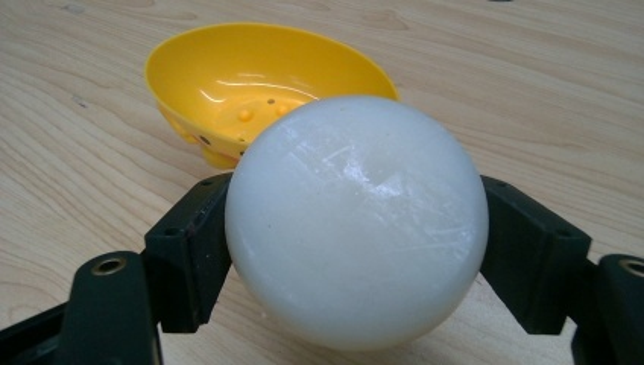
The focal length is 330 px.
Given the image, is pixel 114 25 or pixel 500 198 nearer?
pixel 500 198

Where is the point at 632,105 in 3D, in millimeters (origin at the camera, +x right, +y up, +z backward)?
(197, 48, -208)

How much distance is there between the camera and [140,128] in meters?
0.21

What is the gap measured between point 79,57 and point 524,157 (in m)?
0.33

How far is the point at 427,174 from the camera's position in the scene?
74mm

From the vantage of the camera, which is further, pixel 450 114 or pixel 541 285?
pixel 450 114

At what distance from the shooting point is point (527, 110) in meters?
0.21

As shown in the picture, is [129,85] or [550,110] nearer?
[550,110]

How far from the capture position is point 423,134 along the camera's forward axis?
0.08 meters

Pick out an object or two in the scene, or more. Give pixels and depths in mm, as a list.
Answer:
- yellow bowl (260, 84): 192 mm

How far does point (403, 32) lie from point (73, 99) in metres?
0.25

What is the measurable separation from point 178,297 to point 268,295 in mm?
18

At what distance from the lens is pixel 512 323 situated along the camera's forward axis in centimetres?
14.6

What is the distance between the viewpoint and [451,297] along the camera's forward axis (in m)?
0.07

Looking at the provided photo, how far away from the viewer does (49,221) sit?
182mm

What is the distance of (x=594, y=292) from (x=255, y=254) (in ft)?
0.22

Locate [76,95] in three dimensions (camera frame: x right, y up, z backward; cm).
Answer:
(-17.6, 6.2, -23.5)

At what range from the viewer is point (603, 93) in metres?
0.21
